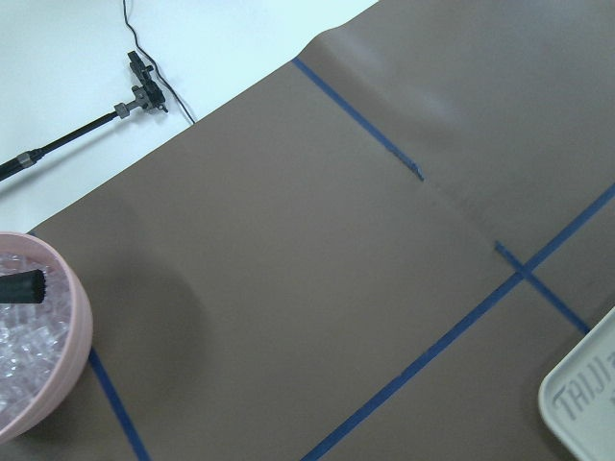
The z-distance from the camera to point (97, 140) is 62.0cm.
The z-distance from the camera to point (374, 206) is 50.8cm.
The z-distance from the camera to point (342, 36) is 60.8cm.
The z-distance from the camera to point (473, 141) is 53.4cm.
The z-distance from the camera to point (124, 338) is 46.5cm.
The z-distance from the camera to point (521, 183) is 50.7cm.
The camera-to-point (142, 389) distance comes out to 44.2cm.
